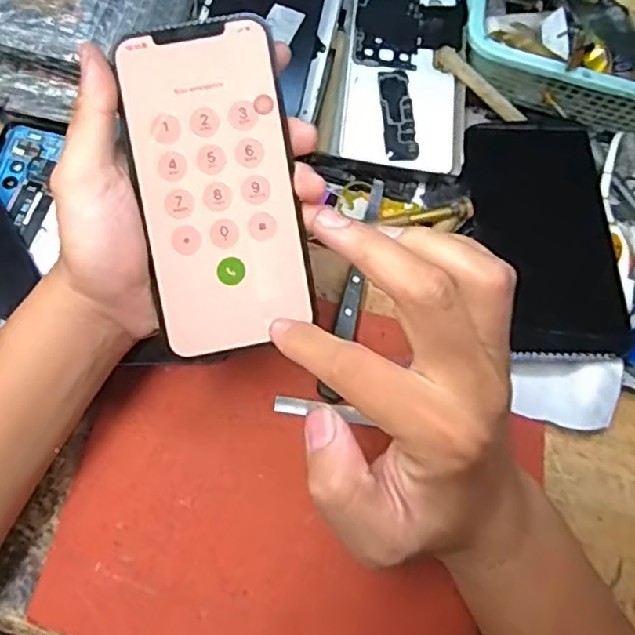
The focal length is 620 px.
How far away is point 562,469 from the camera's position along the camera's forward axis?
40.8cm

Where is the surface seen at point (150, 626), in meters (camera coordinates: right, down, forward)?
(-0.088, 0.151, 0.342)

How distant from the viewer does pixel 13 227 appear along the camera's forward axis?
1.196 feet

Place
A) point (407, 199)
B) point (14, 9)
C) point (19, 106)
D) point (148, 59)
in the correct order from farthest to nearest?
point (407, 199) → point (19, 106) → point (14, 9) → point (148, 59)

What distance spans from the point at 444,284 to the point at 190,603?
220mm

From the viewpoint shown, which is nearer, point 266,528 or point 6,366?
point 6,366

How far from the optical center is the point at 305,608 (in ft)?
1.174

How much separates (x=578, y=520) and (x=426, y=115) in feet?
0.857

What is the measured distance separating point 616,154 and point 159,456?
343mm

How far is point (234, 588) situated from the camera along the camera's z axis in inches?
13.89

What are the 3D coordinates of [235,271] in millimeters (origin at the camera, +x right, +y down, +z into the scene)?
(-41, -24, 302)

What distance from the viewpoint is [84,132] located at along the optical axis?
25.5 centimetres

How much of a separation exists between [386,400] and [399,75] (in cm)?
27.8

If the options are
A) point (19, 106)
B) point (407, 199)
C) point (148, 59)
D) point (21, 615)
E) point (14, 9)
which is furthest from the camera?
point (407, 199)

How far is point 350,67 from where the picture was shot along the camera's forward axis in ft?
1.427

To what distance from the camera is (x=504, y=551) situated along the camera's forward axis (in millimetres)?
300

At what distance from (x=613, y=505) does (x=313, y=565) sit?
0.175 m

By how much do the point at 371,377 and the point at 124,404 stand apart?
176 mm

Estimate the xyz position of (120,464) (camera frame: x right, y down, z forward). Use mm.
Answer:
(-112, 78, 356)

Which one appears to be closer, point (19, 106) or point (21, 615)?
point (21, 615)

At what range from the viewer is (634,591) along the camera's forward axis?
1.294ft

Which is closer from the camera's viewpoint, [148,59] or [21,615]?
[148,59]

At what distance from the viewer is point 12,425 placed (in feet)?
0.935
